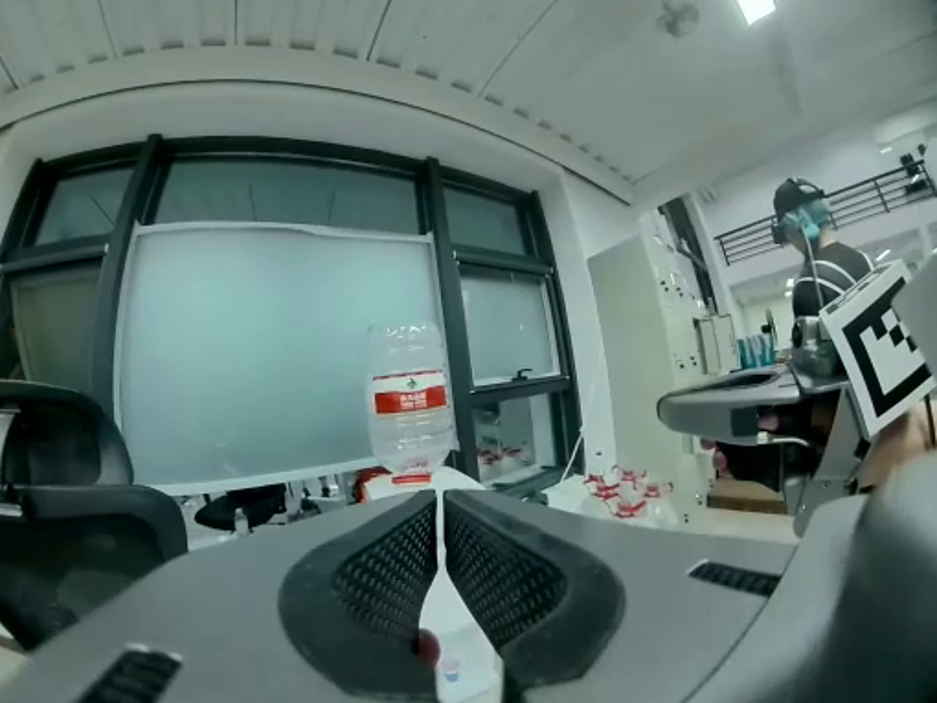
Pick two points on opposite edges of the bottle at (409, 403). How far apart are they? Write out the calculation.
Physical size ≈ 20.2 cm
Edges: (370, 403), (447, 403)
Size in pixels = 447 - 370 = 77 px
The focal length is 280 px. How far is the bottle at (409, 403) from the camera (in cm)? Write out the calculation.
Distance from the camera = focal length · physical size / size in pixels = 280 · 20.2 / 77 = 73.5 cm
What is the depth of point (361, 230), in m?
1.372
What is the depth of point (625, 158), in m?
1.849
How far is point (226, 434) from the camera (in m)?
0.994
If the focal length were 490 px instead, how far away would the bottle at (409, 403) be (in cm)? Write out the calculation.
Distance from the camera = focal length · physical size / size in pixels = 490 · 20.2 / 77 = 128.5 cm
